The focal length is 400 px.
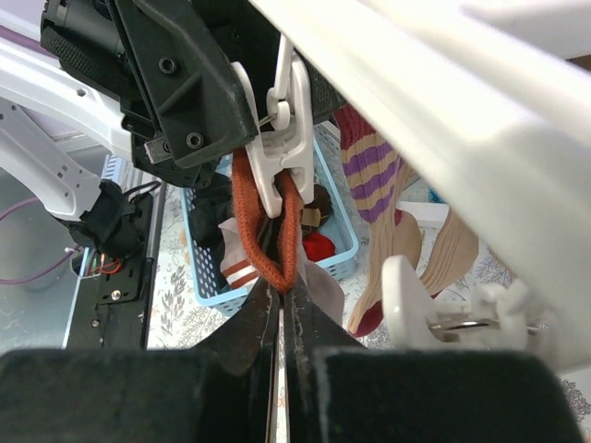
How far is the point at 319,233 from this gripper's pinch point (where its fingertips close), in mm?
442

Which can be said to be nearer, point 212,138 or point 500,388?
point 500,388

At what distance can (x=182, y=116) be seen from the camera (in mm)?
148

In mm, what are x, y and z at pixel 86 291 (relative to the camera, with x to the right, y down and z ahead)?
(-333, 111, 622)

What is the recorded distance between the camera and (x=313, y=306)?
10.2cm

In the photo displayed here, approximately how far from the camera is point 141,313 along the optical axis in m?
0.58

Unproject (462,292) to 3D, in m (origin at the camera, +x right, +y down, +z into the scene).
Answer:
(0.212, 0.090, 0.511)

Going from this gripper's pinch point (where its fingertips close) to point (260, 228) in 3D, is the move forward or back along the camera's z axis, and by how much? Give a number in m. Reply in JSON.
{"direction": "back", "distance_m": 0.021}

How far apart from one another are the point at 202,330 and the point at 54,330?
0.801 feet

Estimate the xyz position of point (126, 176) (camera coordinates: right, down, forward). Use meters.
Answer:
(-0.318, -0.084, 0.740)

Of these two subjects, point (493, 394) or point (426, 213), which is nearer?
point (493, 394)

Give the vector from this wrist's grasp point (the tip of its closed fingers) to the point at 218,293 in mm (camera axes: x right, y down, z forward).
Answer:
(-98, 75, 380)

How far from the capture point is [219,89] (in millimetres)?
107

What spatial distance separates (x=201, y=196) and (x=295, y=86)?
52.2 cm

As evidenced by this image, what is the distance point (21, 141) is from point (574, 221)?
0.49m

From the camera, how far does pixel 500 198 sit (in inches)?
2.74

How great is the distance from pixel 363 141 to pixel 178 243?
492 mm

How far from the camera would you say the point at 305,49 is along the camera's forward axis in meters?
0.10

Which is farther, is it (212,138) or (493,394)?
(212,138)

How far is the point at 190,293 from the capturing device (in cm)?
58.7

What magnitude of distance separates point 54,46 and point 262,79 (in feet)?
0.56

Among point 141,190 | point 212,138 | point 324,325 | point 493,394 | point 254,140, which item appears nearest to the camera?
point 493,394

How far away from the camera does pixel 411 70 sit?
81 millimetres

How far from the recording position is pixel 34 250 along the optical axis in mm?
689

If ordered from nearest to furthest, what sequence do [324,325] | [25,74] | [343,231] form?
1. [324,325]
2. [25,74]
3. [343,231]

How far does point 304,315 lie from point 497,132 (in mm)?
56

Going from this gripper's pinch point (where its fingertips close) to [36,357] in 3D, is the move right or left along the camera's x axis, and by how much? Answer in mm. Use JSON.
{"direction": "left", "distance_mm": 18}
